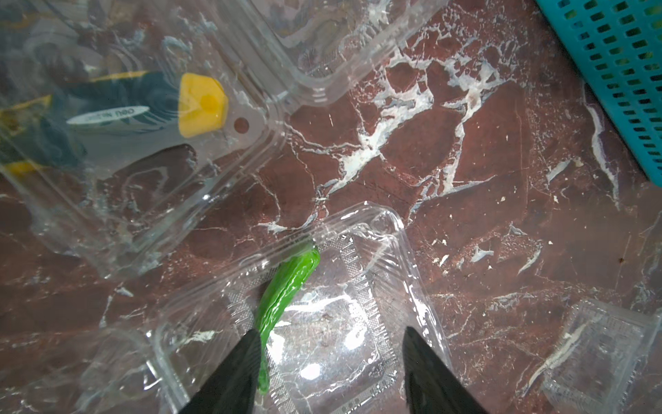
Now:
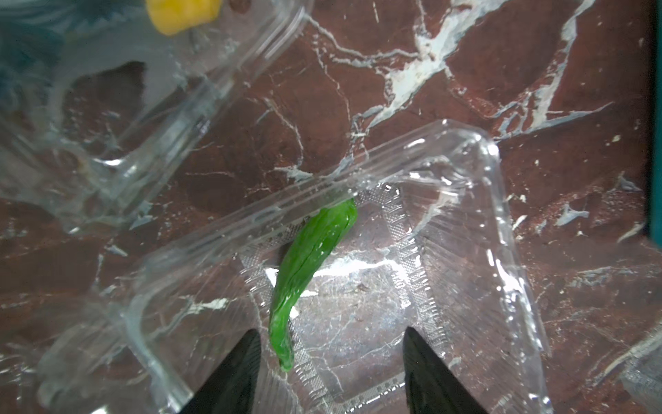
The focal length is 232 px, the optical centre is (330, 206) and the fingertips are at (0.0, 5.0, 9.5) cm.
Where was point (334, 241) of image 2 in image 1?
[302, 279]
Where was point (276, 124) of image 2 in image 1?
[260, 192]
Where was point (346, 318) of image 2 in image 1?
[314, 344]
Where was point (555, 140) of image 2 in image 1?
[461, 200]
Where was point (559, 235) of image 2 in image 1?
[474, 269]
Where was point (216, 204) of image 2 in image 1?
[211, 252]
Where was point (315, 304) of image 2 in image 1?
[288, 332]
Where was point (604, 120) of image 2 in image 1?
[492, 187]
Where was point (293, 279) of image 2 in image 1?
[271, 310]
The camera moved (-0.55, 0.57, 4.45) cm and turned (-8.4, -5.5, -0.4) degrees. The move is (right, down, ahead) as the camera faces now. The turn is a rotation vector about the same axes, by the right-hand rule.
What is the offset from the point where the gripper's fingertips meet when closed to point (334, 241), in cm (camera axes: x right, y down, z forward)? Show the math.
Match in image 1: (302, 279)
Lens distortion: small
With the camera's turn undone = (302, 279) rotated by (8.4, 5.5, 0.4) degrees = (325, 243)
Shift in x = 325 - 334 = -9 px, too small to triangulate
Depth by eye ≈ 12.0 cm
Right of the camera = (x - centre x) * depth / focal length = (334 - 330) * 12.0 / 232 = 0.2 cm
Down from the camera = (y - centre y) * depth / focal length = (241 - 206) * 12.0 / 232 = 1.8 cm
Offset = (right, down, depth) - fingertips = (0.2, 1.8, 12.0) - (0.0, 5.0, 9.5) = (0.2, -3.2, 2.5) cm
Is that point where the fingertips would close? no
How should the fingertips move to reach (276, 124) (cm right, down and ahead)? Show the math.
Match in image 1: (260, 192)
Lens distortion: small, but non-square pixels can throw off triangulation
Depth by eye ≈ 11.6 cm
Right of the camera ≈ -2.7 cm
Down from the camera ≈ -3.9 cm
Offset = (right, down, depth) - fingertips = (-2.7, -3.9, 11.6) - (0.0, 5.0, 9.5) = (-2.7, -8.9, 2.1) cm
Is that point where the fingertips would close? no
